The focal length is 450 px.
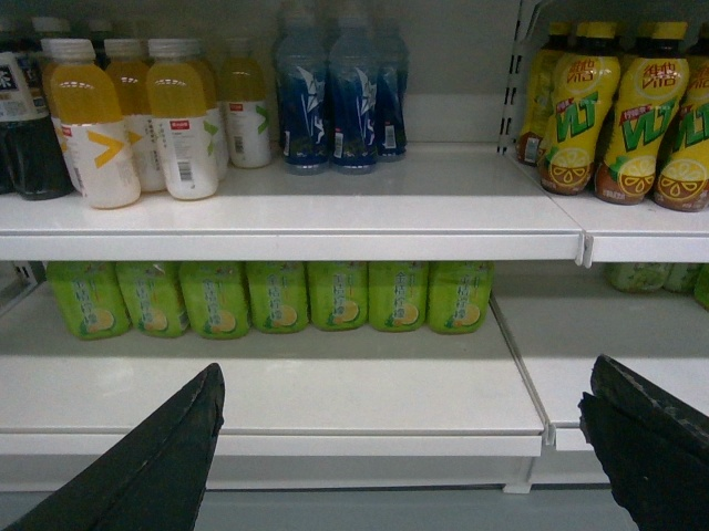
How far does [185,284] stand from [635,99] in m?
0.645

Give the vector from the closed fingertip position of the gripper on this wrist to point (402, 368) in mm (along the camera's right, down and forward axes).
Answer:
(54, 122, 581)

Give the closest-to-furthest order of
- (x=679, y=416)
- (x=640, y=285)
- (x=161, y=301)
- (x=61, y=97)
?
(x=679, y=416)
(x=61, y=97)
(x=161, y=301)
(x=640, y=285)

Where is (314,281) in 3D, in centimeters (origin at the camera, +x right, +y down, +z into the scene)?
(-7.4, 1.1, 69.6)

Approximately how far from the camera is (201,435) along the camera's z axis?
8.6cm

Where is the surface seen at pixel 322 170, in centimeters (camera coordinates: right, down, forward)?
(-5.8, -15.8, 67.4)

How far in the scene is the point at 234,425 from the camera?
594 millimetres

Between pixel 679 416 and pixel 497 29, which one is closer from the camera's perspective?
pixel 679 416

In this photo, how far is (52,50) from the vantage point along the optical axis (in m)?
0.467

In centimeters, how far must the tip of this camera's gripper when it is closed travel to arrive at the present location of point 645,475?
5.0

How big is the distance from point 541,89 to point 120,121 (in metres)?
0.576

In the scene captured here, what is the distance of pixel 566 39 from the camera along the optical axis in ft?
2.075

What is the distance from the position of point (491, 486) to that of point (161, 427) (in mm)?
736

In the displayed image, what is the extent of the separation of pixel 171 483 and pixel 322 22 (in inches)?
25.72

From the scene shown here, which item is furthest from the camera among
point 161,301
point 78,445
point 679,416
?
point 161,301

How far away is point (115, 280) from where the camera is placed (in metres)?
0.691

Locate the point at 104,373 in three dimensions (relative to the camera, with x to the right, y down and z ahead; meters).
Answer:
(-0.390, 0.150, 0.671)

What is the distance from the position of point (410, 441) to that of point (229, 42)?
60.9 centimetres

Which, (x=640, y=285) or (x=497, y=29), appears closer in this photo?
(x=497, y=29)

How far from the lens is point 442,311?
2.365ft

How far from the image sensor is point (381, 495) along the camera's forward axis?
27.14 inches

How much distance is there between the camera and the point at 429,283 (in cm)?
71.6

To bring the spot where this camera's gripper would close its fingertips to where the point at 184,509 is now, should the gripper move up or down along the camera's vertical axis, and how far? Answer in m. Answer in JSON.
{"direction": "down", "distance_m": 0.021}

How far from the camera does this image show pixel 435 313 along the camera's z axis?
72.8 centimetres

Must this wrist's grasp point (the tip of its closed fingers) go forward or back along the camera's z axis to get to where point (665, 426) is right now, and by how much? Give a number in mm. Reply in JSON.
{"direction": "back", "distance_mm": 24}

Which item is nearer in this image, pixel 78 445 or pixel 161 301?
pixel 78 445

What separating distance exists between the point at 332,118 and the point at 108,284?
16.95 inches
